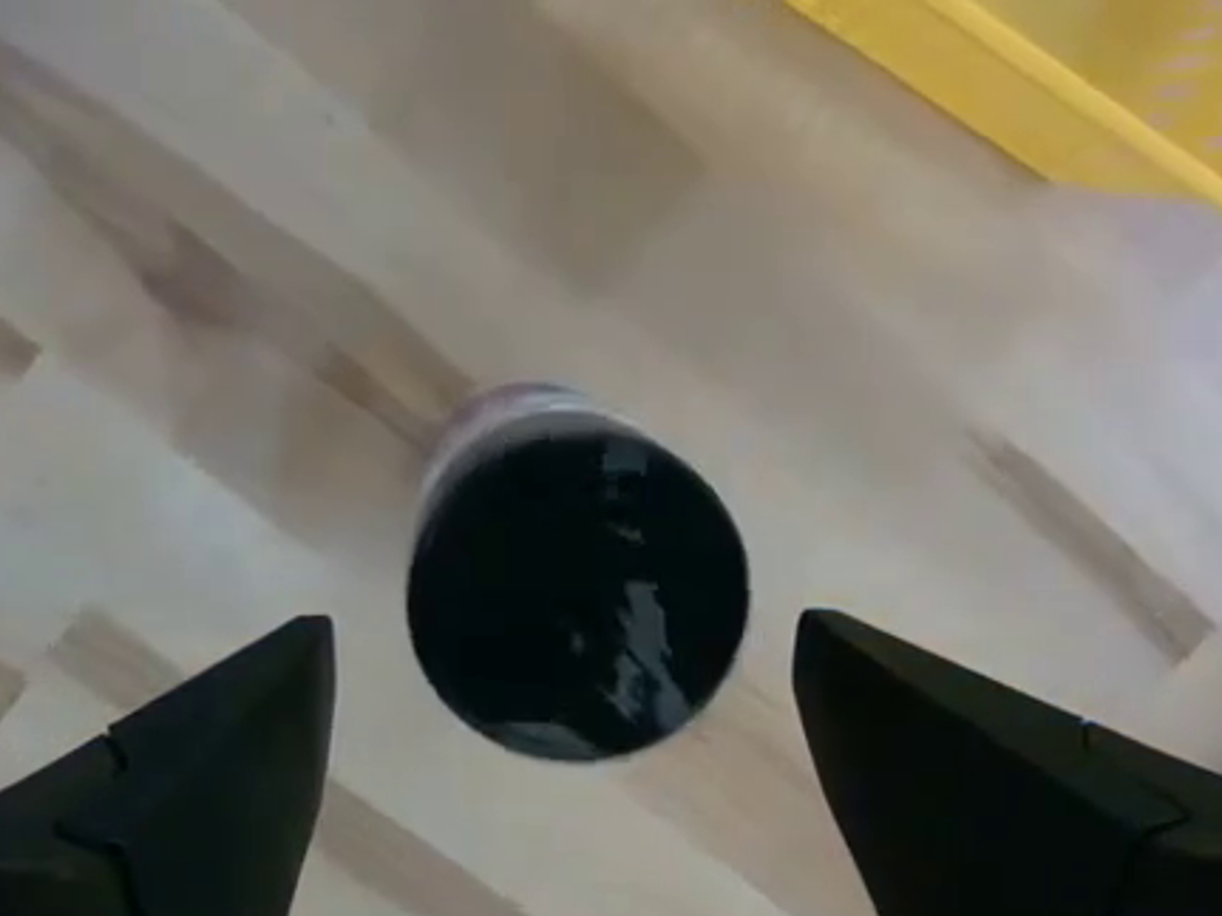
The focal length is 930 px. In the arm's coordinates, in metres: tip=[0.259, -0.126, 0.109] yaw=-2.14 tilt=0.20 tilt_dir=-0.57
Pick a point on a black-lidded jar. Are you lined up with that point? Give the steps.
Black-lidded jar: pixel (576, 565)
Where the gripper would land: (582, 645)
Gap right in the picture: about -0.001 m
Gap up in the picture: about 0.010 m
Picture right, in the arm's axes = (cos(yaw), sin(yaw)) = (cos(-2.14), sin(-2.14)) = (-0.539, -0.842)
Picture up, in the arm's axes = (-sin(yaw), cos(yaw)) = (0.842, -0.539)
Move = gap right * picture right + gap up * picture up = -0.001 * (-0.539, -0.842) + 0.010 * (0.842, -0.539) = (0.009, -0.005) m
Target = tip + move = (0.259, -0.126) + (0.009, -0.005) = (0.268, -0.131) m
Distance to move = sqrt(0.009^2 + (-0.005)^2) = 0.010 m
Lined up (within 0.02 m)? 0.010 < 0.02, so yes
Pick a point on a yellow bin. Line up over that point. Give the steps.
Yellow bin: pixel (1158, 97)
Where the gripper would land: (582, 645)
Gap right in the picture: about 0.136 m
Gap up in the picture: about 0.094 m
Picture right, in the arm's axes = (cos(yaw), sin(yaw)) = (cos(-2.14), sin(-2.14)) = (-0.539, -0.842)
Picture up, in the arm's axes = (-sin(yaw), cos(yaw)) = (0.842, -0.539)
Move = gap right * picture right + gap up * picture up = 0.136 * (-0.539, -0.842) + 0.094 * (0.842, -0.539) = (0.006, -0.165) m
Target = tip + move = (0.259, -0.126) + (0.006, -0.165) = (0.265, -0.291) m
Distance to move = sqrt(0.006^2 + (-0.165)^2) = 0.165 m
Lined up already (within 0.02 m)? 0.165 >= 0.02, so no
